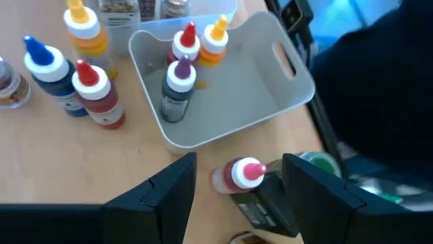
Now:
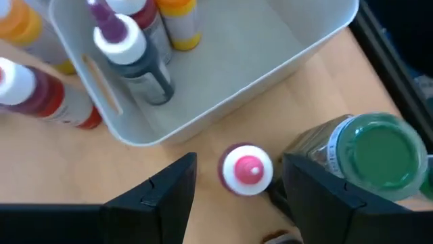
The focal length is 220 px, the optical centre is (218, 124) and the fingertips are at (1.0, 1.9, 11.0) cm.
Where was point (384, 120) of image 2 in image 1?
[323, 155]
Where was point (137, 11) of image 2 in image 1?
[193, 60]
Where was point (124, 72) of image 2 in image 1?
[172, 95]
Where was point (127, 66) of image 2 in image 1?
[176, 93]
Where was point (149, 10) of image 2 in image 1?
[196, 60]
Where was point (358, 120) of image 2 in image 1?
[311, 153]
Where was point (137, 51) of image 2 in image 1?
[189, 87]
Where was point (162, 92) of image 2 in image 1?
[182, 114]
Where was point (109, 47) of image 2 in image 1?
[175, 80]
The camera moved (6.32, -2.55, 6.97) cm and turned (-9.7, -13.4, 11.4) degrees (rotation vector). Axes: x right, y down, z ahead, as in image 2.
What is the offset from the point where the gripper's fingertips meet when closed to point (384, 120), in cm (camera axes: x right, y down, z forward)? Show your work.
In image 1: (323, 155)
Lens distortion: small
Corrected for the turn = (323, 155) rotated by (9.7, 13.4, -11.4) degrees = (396, 89)
Parallax in y = 89 − 120 = -31 px
Pixels from centre = 89 − 124 = -35 px
Depth = (focal length × move down − pixels from centre × move ahead) / parallax = (220 × (-2.55) − (-35) × 6.97) / (-31) = (-561 − (-243.95)) / (-31) = -317.05 / (-31) = 10.2 cm
Right of the camera = (x − centre x) × depth / focal length = (384 − 218) × 10.2 / 220 = 7.7 cm
Down from the camera = (y − centre y) × depth / focal length = (120 − 124) × 10.2 / 220 = -0.2 cm
From the fingertips = (right, down, depth) − fingertips = (7.7, -0.2, 10.2) − (1.0, 1.9, 11.0) = (6.7, -2.1, -0.8) cm
Is that point where the fingertips would close? no
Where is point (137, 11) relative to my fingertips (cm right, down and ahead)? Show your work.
In image 1: (193, 60)
Lens distortion: small
Corrected for the turn = (193, 60) rotated by (9.7, 13.4, -11.4) degrees = (228, 19)
Parallax in x = 228 − 137 = 91 px
Pixels from centre = 228 − 218 = 10 px
Depth = (focal length × move right − pixels from centre × move ahead) / parallax = (220 × 6.32 − 10 × 6.97) / 91 = (1390.4 − 69.7) / 91 = 1320.7 / 91 = 14.5 cm
Right of the camera = (x − centre x) × depth / focal length = (137 − 218) × 14.5 / 220 = -5.3 cm
Down from the camera = (y − centre y) × depth / focal length = (11 − 124) × 14.5 / 220 = -7.4 cm
From the fingertips = (right, down, depth) − fingertips = (-5.3, -7.4, 14.5) − (1.0, 1.9, 11.0) = (-6.3, -9.3, 3.5) cm
Is that point where the fingertips would close? no
